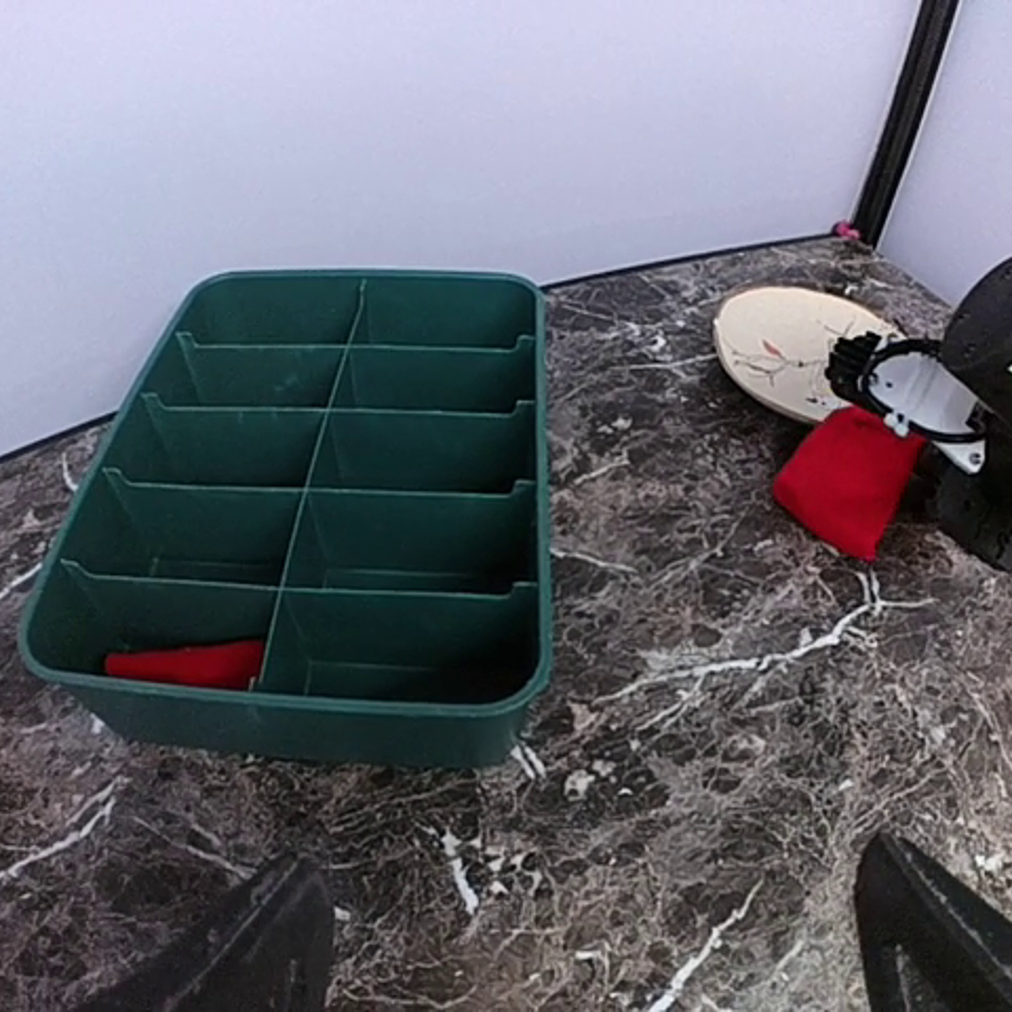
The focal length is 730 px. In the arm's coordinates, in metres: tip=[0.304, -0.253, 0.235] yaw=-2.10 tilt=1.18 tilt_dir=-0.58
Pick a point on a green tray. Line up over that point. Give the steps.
Green tray: pixel (317, 483)
Where the gripper would land: (521, 1004)
Offset right in the picture ≈ -0.119 m
Offset up in the picture ≈ 0.236 m
Picture right, in the arm's axes = (cos(yaw), sin(yaw)) = (cos(-2.10), sin(-2.10)) = (-0.505, -0.863)
Picture up, in the arm's axes = (-sin(yaw), cos(yaw)) = (0.863, -0.505)
Move = offset right * picture right + offset up * picture up = -0.119 * (-0.505, -0.863) + 0.236 * (0.863, -0.505) = (0.264, -0.016) m
Goal = tip + move = (0.304, -0.253) + (0.264, -0.016) = (0.568, -0.269) m
Length of the move = sqrt(0.264^2 + (-0.016)^2) = 0.264 m
Lined up to begin with (within 0.02 m)? 0.264 >= 0.02, so no
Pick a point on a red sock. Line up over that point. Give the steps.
Red sock: pixel (842, 483)
Where the gripper would land: (521, 1004)
Offset right in the picture ≈ 0.180 m
Offset up in the picture ≈ 0.273 m
Picture right, in the arm's axes = (cos(yaw), sin(yaw)) = (cos(-2.10), sin(-2.10)) = (-0.505, -0.863)
Picture up, in the arm's axes = (-sin(yaw), cos(yaw)) = (0.863, -0.505)
Move = offset right * picture right + offset up * picture up = 0.180 * (-0.505, -0.863) + 0.273 * (0.863, -0.505) = (0.145, -0.293) m
Goal = tip + move = (0.304, -0.253) + (0.145, -0.293) = (0.449, -0.546) m
Length of the move = sqrt(0.145^2 + (-0.293)^2) = 0.327 m
Lined up to begin with (within 0.02 m)? 0.327 >= 0.02, so no
